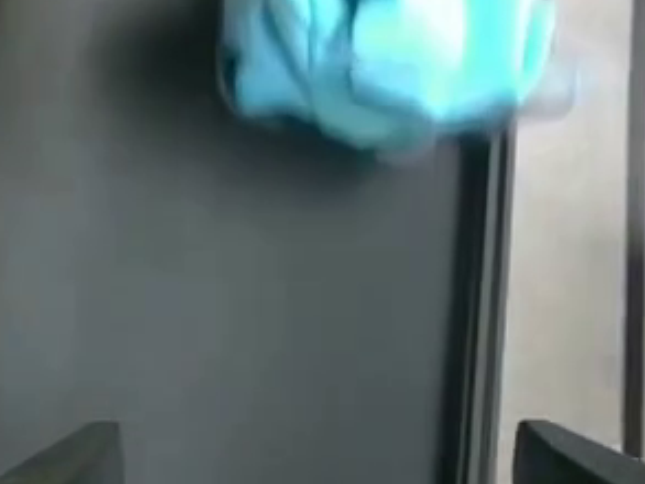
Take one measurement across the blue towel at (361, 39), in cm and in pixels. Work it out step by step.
True size ~ 16.5 cm
Edge pixels: (223, 39), (551, 39)
Size in pixels = 551 - 223 = 328 px
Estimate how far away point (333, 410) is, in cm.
39.7
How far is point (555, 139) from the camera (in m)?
1.62
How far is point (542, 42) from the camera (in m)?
0.36
